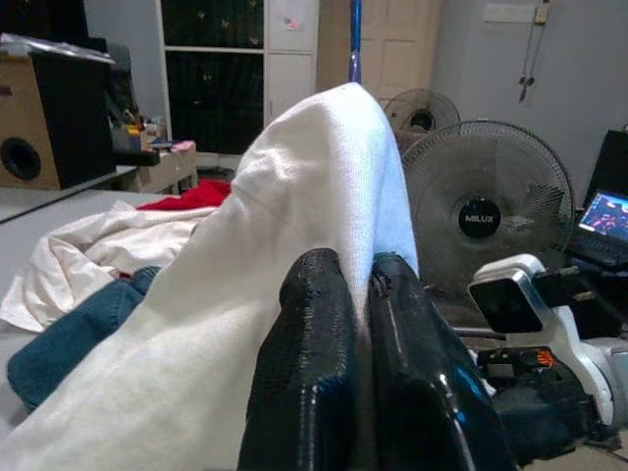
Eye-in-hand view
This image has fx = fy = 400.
> Depth comparison between the point at (366,261) and the point at (255,209): which is farther?
point at (255,209)
> Camera-to-point at (360,338) range in meters? Digits only.
0.074
> Range to the point at (183,322) in meters? Digits only.
0.137
> how far is it the point at (360,338) to the point at (520,322)
In meters, please. Digits only.
0.241
> Who is nearer to the camera, the point at (520,322) or the point at (210,201)?
point at (520,322)
> What's the camera's distance to the point at (333,102) in meters? Digits only.
0.120
> In the actual world, the point at (210,201) is how far from the point at (255,209) in meters? Digits only.
0.719
